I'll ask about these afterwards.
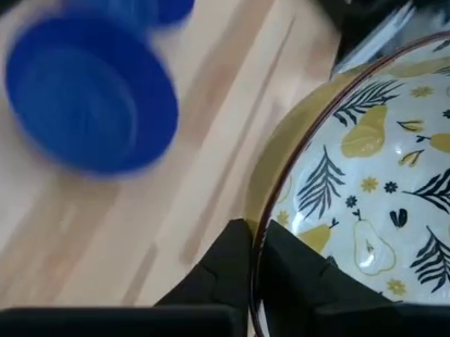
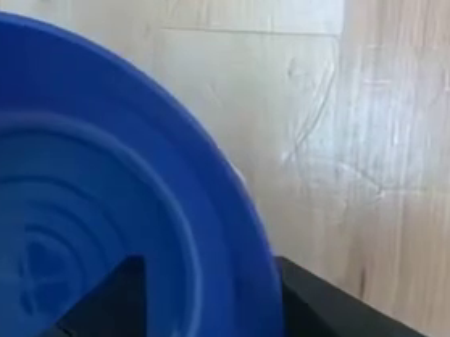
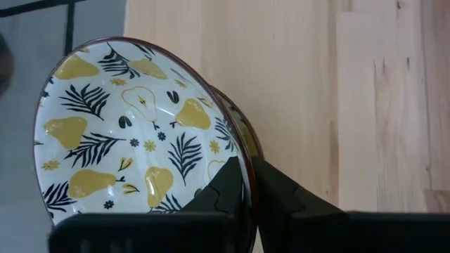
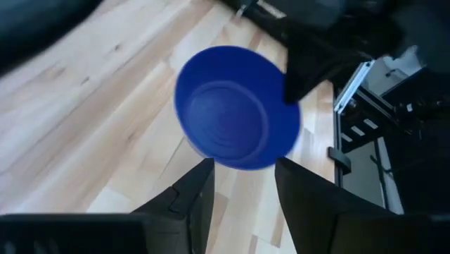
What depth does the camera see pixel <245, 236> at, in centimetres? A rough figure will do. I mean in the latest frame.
about 28 centimetres
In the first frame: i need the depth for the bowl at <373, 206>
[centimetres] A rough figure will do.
about 16 centimetres
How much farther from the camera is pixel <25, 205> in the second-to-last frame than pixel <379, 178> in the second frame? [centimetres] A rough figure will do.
126 centimetres
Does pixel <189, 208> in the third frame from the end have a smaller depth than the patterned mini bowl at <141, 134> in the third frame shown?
yes
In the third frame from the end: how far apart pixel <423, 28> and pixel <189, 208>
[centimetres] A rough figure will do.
about 7 centimetres
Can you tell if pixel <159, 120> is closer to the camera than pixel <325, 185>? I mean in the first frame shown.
no
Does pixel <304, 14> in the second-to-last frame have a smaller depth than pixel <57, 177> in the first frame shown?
yes
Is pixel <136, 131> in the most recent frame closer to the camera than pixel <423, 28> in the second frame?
no
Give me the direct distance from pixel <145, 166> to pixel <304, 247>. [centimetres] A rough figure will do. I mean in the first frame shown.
about 21 centimetres
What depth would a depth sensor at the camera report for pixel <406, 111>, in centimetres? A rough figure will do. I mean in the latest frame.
about 65 centimetres
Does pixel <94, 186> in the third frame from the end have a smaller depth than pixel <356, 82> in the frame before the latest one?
yes
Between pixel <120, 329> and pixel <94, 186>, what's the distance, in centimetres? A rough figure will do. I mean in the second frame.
about 6 centimetres
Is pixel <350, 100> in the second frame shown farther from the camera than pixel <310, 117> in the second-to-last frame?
no
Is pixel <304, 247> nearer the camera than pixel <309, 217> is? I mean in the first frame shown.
yes
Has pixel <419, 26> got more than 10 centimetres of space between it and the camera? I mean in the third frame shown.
yes
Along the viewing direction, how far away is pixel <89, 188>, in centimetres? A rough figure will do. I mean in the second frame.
about 13 centimetres
